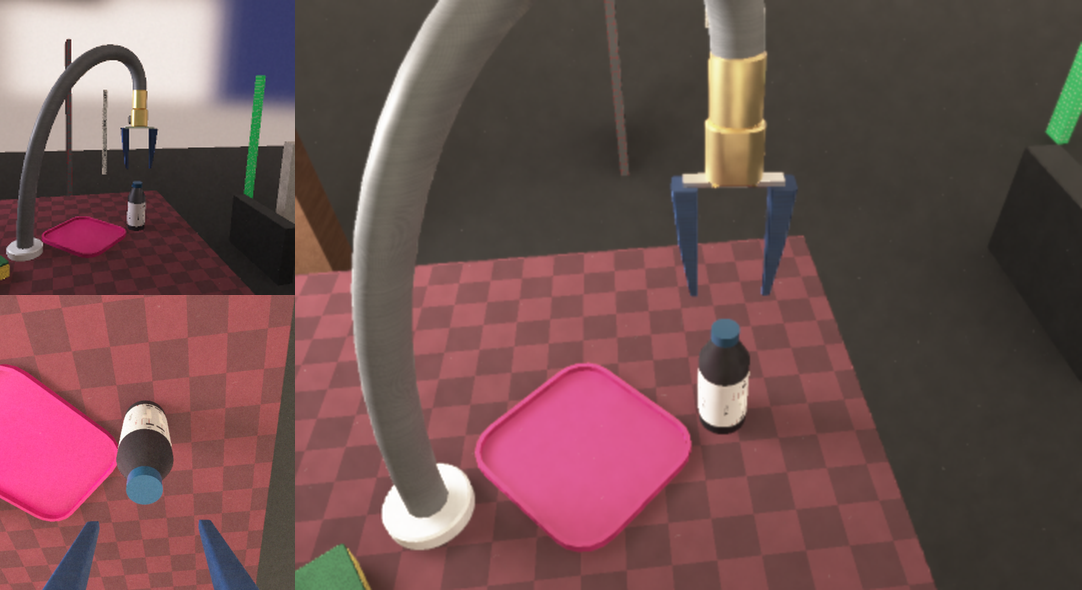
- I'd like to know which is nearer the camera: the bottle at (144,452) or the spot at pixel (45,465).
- the bottle at (144,452)
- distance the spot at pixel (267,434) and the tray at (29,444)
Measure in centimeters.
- approx. 32.9 centimeters
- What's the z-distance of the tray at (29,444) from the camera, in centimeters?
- approx. 35.1 centimeters
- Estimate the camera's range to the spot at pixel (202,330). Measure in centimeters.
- approx. 28.8 centimeters
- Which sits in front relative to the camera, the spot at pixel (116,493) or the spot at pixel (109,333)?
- the spot at pixel (109,333)
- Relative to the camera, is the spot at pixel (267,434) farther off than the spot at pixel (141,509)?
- no
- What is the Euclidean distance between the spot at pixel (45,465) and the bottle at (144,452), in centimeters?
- approx. 20.6 centimeters
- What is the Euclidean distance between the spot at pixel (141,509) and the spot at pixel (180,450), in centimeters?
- approx. 12.2 centimeters
